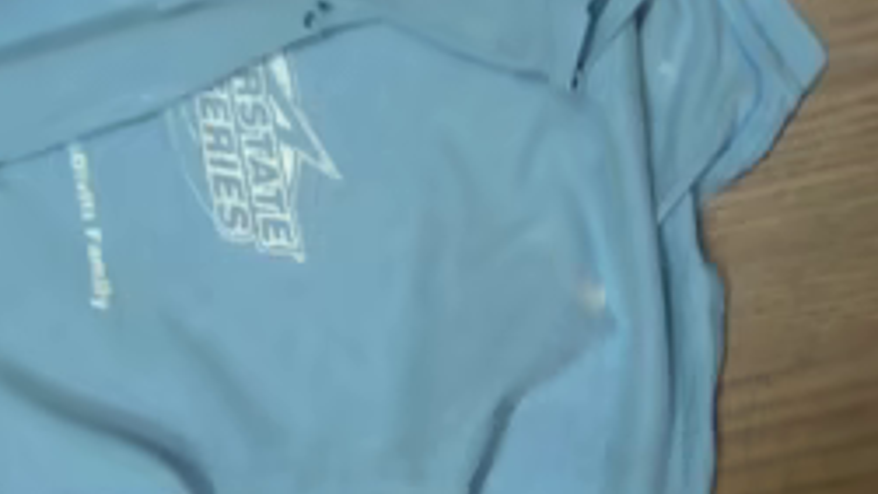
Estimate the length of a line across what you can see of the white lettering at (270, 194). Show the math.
Actual size ≈ 7.3 cm
Edges: (225, 86), (298, 260)
Apparent size = √((298 - 225)² + (260 - 86)²) = 189 px
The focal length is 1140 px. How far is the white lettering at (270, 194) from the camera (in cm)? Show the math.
Distance from the camera = focal length · actual size / apparent size = 1140 · 7.3 / 189 = 44.0 cm
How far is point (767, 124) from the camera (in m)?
0.374
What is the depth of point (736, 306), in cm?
38.0
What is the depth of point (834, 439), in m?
0.370
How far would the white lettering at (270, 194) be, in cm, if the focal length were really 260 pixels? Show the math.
Distance from the camera = focal length · actual size / apparent size = 260 · 7.3 / 189 = 10.0 cm
